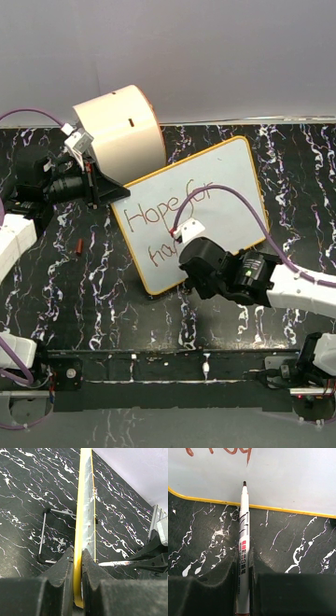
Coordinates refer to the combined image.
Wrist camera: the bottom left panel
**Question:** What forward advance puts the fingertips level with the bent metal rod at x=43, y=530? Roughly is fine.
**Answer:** 17 centimeters

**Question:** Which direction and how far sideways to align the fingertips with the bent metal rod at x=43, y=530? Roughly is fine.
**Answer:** Left by 9 centimeters

